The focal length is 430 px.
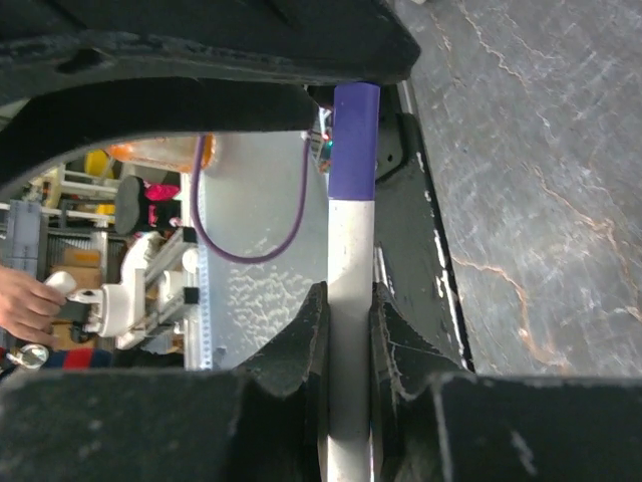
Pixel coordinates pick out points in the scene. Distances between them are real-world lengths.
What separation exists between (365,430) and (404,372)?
0.150 ft

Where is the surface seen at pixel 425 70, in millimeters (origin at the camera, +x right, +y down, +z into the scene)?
(89, -143, 358)

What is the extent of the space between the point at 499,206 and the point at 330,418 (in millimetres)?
225

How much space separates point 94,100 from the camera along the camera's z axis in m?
0.136

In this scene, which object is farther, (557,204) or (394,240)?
(394,240)

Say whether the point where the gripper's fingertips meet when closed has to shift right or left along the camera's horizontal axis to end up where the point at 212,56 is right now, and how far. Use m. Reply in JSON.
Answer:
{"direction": "left", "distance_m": 0.034}

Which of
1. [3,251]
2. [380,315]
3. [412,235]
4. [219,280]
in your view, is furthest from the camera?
[3,251]

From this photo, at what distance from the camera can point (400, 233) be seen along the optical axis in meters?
0.363

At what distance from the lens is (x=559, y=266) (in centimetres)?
25.0

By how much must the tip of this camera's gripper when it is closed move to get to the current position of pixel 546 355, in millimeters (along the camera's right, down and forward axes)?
(126, 53, 103)

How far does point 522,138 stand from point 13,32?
278mm

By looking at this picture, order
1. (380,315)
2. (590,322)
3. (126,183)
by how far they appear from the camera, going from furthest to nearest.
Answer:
(126,183) > (590,322) > (380,315)

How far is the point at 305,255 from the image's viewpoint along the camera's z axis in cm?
48.0

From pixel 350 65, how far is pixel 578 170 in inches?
7.95

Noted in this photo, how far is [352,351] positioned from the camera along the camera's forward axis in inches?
4.52

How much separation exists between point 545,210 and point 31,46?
26.5 centimetres

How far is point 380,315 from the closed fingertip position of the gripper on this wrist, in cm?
4.0

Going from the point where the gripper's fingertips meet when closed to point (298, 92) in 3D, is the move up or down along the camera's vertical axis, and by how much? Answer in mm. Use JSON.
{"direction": "up", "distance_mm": 76}

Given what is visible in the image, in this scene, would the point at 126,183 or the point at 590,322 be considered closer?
the point at 590,322

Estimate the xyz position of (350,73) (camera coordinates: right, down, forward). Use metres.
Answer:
(0.008, -0.042, 0.108)

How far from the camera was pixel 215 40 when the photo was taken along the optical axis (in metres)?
0.093

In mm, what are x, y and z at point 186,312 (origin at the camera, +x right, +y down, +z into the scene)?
(-227, 122, 756)

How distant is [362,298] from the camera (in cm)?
11.7

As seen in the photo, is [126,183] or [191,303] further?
[126,183]

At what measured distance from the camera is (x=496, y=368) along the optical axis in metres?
0.280

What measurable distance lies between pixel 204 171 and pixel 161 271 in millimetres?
228

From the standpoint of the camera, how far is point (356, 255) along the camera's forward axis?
0.381 ft
